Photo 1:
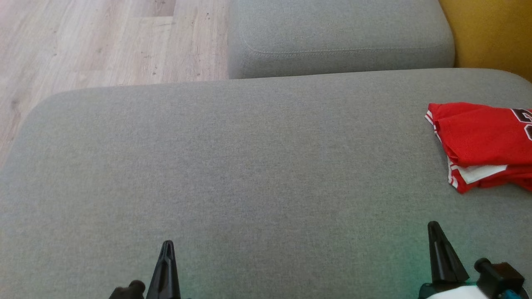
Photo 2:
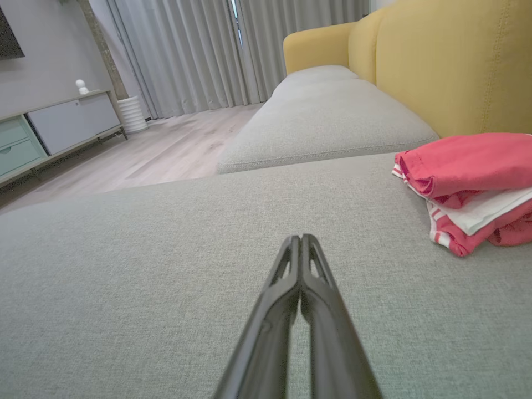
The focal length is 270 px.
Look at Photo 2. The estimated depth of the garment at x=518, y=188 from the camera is 19.6cm.
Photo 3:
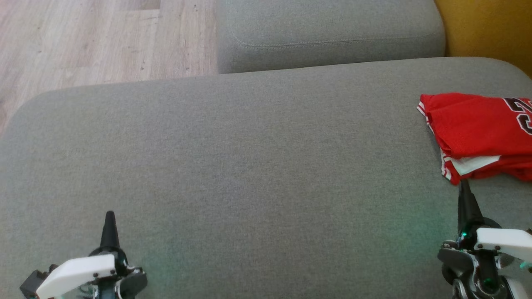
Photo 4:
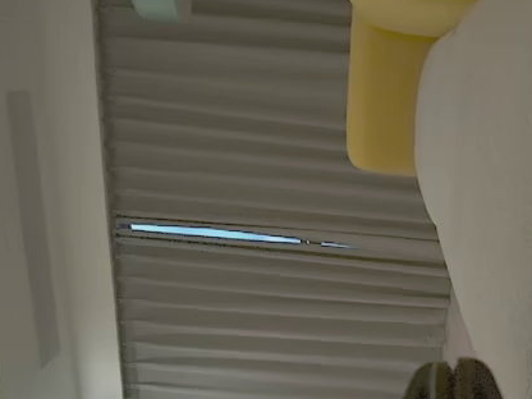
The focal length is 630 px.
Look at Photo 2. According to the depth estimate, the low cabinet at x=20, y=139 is 202.6cm from the camera.
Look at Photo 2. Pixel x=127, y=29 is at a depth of 359.7cm.
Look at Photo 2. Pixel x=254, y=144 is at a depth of 70.0cm.
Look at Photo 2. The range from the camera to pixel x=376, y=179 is 33.9cm.
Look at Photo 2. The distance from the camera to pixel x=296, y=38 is 254.9cm.
